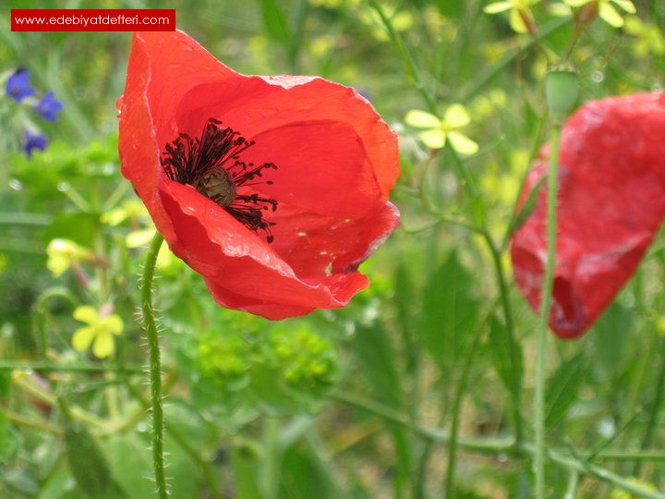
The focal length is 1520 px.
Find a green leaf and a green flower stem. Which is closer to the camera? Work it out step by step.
Green leaf: pixel (383, 384), depth ≈ 51.7 cm
Green flower stem: pixel (456, 415), depth ≈ 41.5 cm
Compare the depths: 41.5 < 51.7
Answer: green flower stem
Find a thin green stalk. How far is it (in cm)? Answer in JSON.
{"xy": [544, 317], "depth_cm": 35.4}
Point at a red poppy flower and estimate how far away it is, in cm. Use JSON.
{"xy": [257, 176], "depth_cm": 36.5}
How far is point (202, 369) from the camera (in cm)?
42.9
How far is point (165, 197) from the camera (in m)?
0.312
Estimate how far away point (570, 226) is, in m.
0.415
